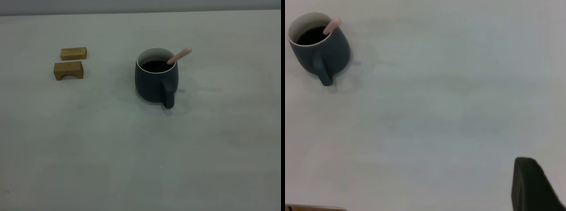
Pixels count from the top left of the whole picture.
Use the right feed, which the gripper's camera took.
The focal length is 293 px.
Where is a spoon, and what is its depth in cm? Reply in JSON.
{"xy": [332, 25], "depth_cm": 50.6}
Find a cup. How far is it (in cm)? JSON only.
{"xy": [331, 51], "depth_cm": 52.0}
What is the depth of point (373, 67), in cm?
56.9
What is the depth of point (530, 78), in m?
0.564
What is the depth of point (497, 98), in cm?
54.0
